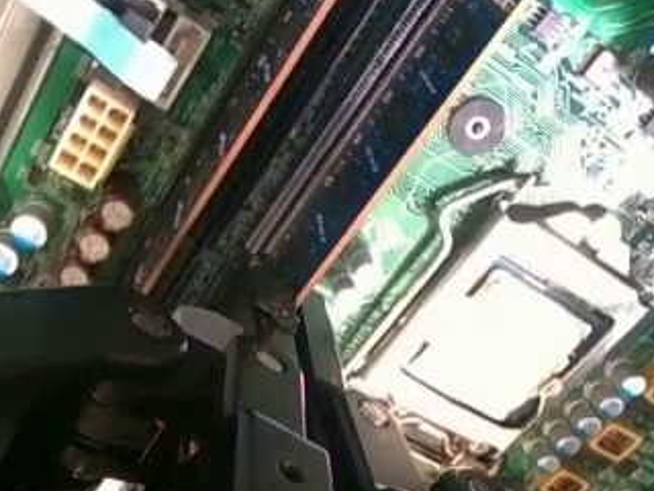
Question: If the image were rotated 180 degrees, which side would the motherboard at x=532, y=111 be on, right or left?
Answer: left

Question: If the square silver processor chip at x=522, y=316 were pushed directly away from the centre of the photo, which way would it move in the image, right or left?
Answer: right

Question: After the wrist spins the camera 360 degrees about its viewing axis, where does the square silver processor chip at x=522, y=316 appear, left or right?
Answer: right

